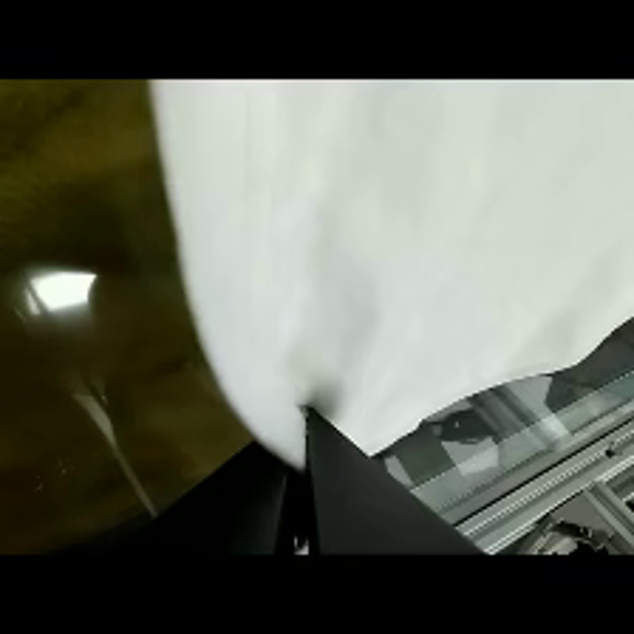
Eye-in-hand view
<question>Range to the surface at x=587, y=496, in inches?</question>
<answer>About 16.9in.</answer>
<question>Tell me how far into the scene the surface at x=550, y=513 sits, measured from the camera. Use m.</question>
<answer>About 0.424m.</answer>
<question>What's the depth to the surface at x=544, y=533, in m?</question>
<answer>About 0.428m.</answer>
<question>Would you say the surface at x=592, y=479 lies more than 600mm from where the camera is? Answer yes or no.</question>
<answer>No.</answer>
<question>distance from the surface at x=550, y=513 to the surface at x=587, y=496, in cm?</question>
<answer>About 2.8cm.</answer>
